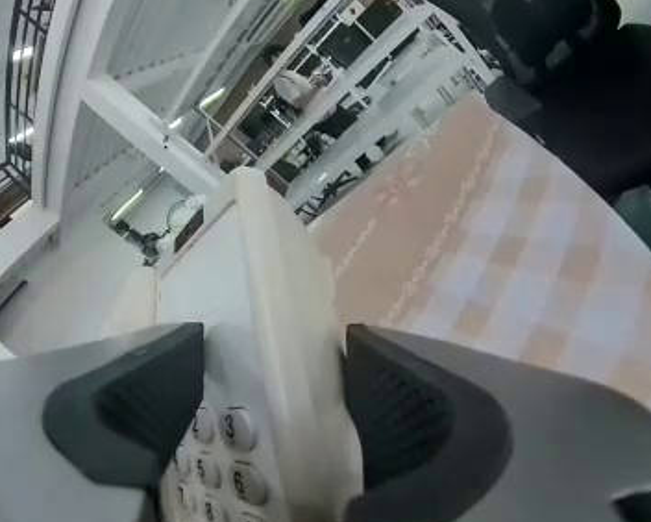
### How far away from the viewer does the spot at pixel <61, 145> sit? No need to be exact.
1.9 metres

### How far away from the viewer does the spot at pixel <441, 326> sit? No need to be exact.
0.3 metres

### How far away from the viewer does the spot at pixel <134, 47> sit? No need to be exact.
1.9 metres

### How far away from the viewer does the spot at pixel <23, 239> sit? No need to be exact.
2.4 metres

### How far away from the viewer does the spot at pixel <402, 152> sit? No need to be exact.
0.5 metres

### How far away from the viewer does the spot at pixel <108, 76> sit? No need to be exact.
1.5 metres

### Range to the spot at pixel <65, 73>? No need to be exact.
1.3 metres

